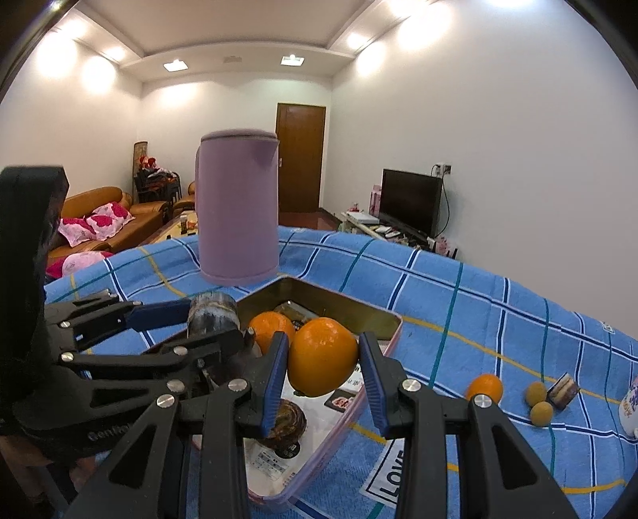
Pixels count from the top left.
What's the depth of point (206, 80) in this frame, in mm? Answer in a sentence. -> The distance between the lens and point (206, 80) is 2896 millimetres.
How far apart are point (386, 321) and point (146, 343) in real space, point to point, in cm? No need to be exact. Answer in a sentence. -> The distance of point (386, 321) from point (146, 343) is about 26 centimetres.
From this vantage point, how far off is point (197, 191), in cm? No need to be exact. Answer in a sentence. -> Measured from the camera, point (197, 191) is 32 centimetres away.
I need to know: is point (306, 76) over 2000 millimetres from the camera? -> Yes.
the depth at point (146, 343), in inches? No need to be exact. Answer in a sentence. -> The z-distance from the camera to point (146, 343) is 8 inches.
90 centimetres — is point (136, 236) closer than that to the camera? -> No.
